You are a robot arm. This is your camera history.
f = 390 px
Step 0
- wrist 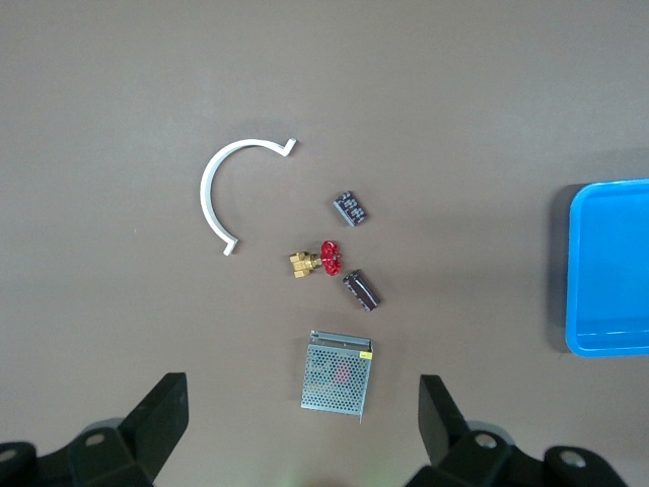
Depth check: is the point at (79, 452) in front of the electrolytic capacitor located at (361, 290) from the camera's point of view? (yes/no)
yes

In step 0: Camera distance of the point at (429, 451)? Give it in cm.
Estimated at 13.3 centimeters.

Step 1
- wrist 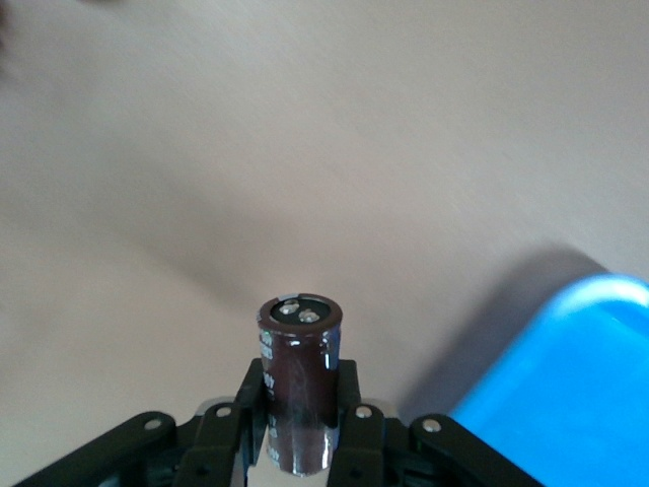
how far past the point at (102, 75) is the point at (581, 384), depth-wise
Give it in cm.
Around 3.3 centimeters, I think.

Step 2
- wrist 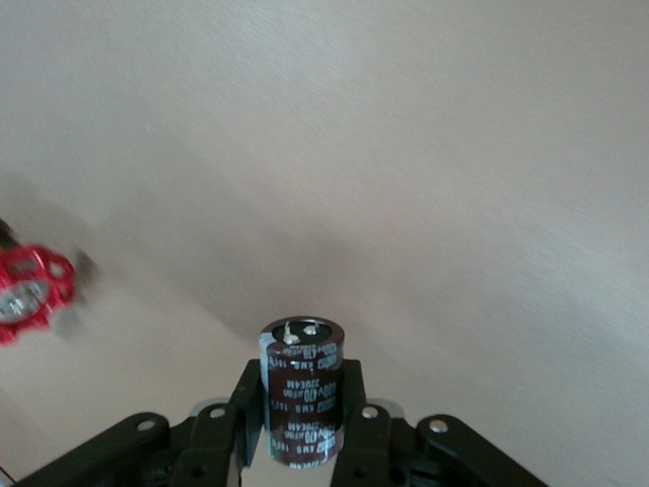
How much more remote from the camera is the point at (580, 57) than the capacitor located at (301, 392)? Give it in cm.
2.4 centimeters farther.

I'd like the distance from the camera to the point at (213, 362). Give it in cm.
I'd estimate 20.8 centimeters.

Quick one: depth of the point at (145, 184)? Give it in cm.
It's about 19.1 centimeters away.

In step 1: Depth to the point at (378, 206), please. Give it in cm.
The point at (378, 206) sits about 23.0 centimeters away.

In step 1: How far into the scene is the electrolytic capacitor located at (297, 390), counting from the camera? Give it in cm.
Roughly 13.0 centimeters.

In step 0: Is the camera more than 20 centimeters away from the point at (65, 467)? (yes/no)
no

